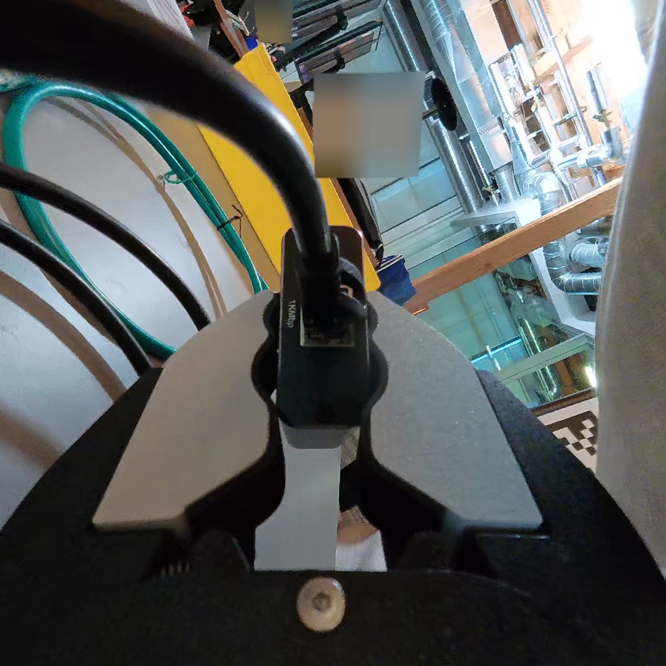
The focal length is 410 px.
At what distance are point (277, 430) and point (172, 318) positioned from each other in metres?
0.145

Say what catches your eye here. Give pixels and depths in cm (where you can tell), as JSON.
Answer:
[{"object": "yellow bin", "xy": [257, 175]}, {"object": "coiled green ethernet cord", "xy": [42, 226]}, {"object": "thick black cord", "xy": [136, 70]}, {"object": "small black switch", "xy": [323, 370], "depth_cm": 9.6}]

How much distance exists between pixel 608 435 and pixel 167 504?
96 millimetres

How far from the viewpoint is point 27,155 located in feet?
0.509

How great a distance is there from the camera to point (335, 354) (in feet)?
0.317

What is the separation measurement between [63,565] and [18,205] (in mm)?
132

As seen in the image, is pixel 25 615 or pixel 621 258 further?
pixel 621 258

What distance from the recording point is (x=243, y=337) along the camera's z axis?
4.08 inches

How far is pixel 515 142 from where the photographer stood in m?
4.471

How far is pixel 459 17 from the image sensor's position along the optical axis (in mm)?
4312

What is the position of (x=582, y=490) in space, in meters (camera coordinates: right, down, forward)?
(0.041, 0.026, 0.068)

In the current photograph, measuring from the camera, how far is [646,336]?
0.078 metres

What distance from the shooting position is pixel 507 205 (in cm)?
497.1

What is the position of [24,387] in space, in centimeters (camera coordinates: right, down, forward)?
(-8.5, 1.5, 11.1)

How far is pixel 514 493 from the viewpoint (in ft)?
0.222

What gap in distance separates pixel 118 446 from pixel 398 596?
0.178ft
